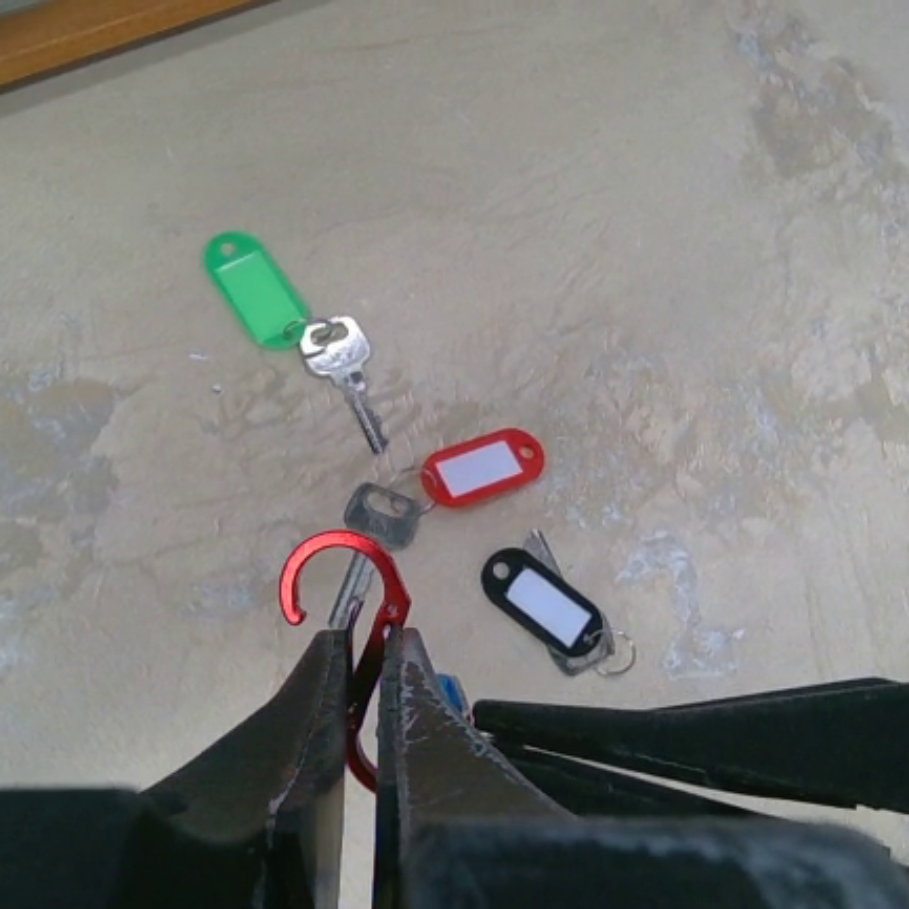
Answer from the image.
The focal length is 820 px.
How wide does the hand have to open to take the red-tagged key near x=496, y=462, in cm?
approx. 2.2 cm

